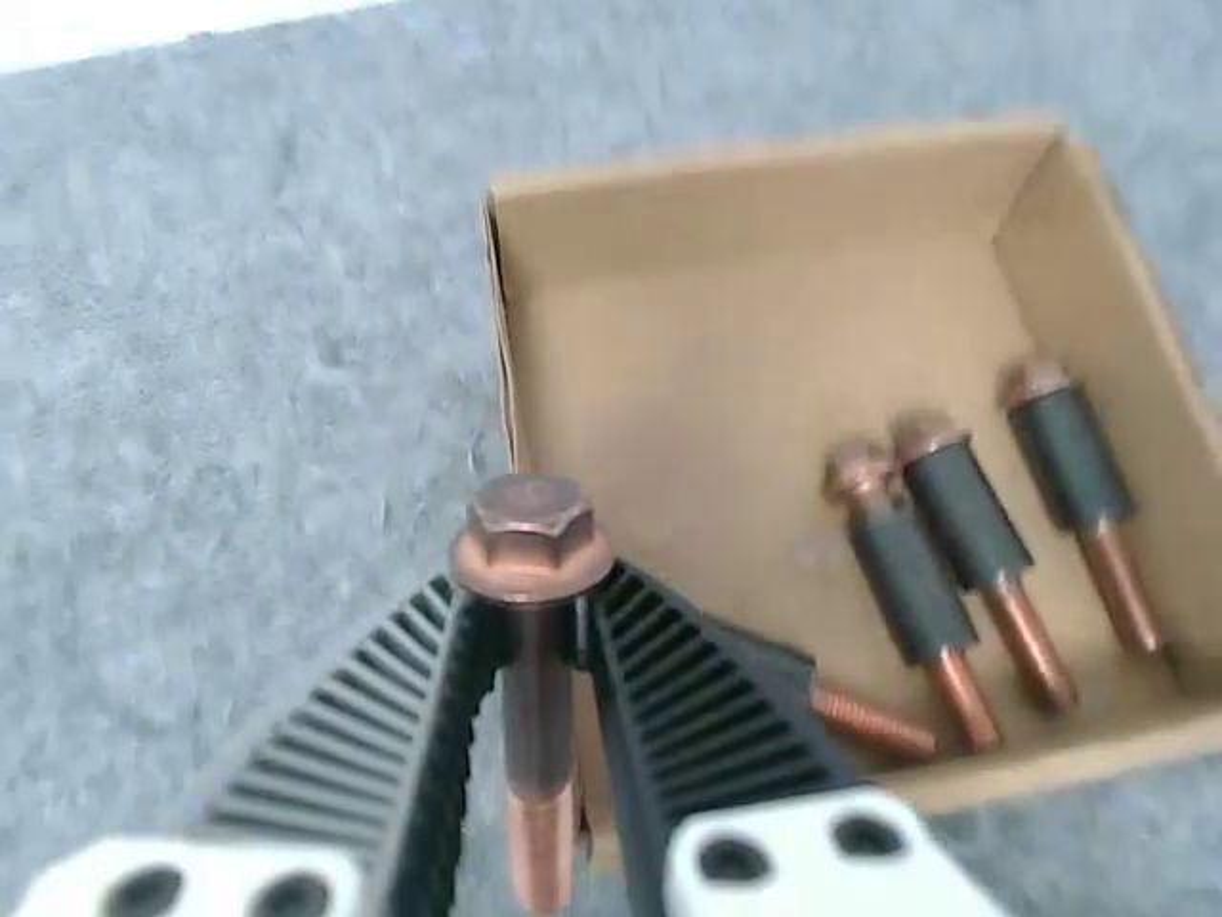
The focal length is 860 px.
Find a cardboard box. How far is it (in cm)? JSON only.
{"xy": [711, 316], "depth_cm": 24.4}
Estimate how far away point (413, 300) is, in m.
0.25
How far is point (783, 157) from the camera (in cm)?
21.5
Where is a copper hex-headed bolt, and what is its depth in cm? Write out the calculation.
Location: (919, 600)
Endpoints: (883, 612), (950, 581)
Size in the image = sqrt((950 - 883)**2 + (612 - 581)**2) = 74 px
Actual size ~ 1.7 cm
Distance from the camera = focal length * actual size / size in the image = 860 * 1.7 / 74 = 19.8 cm
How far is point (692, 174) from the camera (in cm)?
21.3
